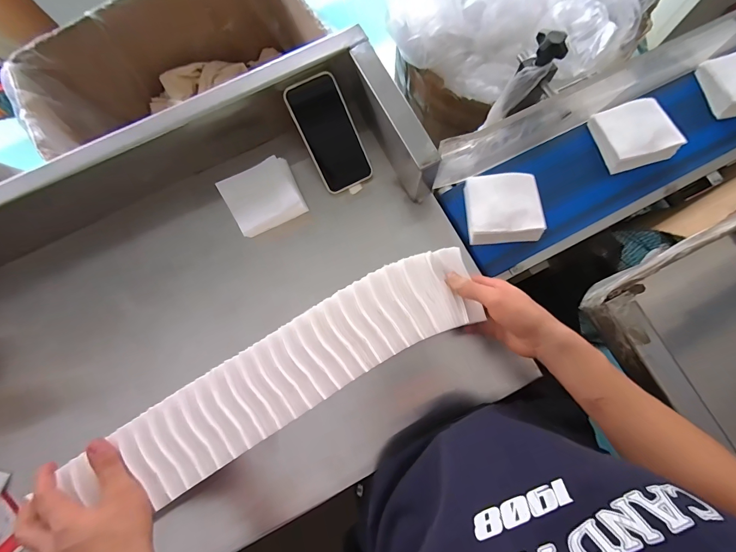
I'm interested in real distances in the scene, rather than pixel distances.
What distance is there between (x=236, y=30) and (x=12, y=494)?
100.6 centimetres

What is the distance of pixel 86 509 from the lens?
0.349 metres

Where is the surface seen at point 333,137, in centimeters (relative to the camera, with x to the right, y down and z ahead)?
(-4.9, -20.2, 50.1)

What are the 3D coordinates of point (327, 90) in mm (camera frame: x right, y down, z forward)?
(-55, -260, 480)

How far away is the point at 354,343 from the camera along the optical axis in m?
0.394

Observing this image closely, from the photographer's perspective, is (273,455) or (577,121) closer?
(273,455)

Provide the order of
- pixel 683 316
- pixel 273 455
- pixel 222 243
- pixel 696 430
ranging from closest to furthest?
pixel 696 430
pixel 273 455
pixel 222 243
pixel 683 316

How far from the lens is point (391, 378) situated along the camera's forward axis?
1.657 feet

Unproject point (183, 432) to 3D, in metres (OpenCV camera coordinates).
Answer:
(-0.195, 0.166, 0.378)

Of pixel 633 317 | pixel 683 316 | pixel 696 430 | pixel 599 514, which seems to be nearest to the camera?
pixel 599 514

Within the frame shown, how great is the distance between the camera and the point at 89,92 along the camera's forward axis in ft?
2.615

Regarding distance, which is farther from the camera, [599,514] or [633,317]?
[633,317]

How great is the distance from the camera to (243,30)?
887 millimetres

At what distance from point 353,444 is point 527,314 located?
0.281m

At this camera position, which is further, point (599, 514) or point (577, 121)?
point (577, 121)

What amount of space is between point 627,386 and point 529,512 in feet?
0.622

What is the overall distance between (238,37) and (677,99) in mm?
971

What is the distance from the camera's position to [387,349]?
39.1 centimetres

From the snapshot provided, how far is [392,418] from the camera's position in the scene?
0.490m

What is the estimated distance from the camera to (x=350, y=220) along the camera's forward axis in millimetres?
535

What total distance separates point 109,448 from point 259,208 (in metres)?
0.323

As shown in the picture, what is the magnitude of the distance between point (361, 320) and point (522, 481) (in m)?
0.212

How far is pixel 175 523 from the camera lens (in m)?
0.505
